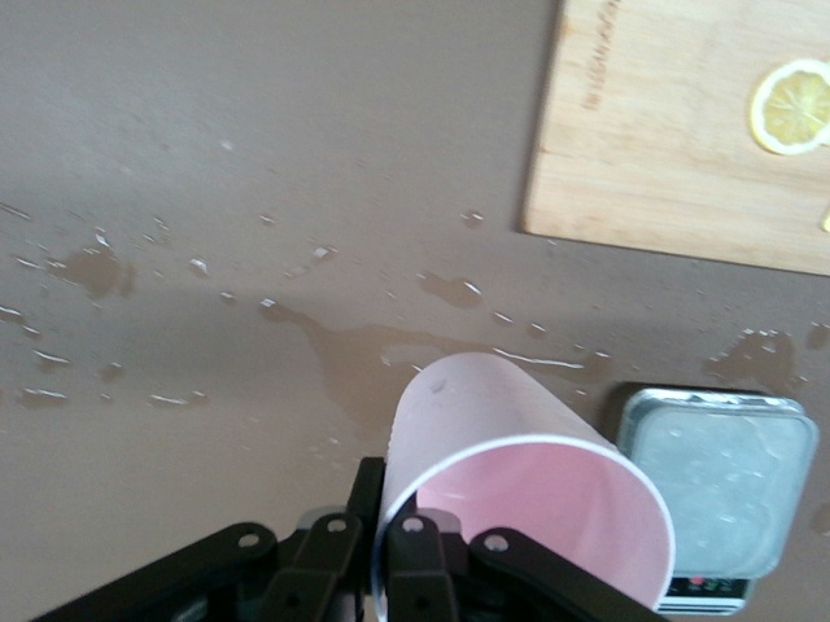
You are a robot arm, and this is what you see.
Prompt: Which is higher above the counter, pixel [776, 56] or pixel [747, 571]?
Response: pixel [747, 571]

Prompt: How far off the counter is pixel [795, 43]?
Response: 16 mm

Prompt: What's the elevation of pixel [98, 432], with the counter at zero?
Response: 0 mm

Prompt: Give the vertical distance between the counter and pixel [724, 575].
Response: 38 mm

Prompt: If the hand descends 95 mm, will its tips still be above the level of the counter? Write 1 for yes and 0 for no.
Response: 1

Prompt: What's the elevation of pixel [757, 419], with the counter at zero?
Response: 37 mm

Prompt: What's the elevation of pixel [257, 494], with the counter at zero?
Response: 0 mm

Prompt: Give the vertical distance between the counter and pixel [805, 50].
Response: 16 mm

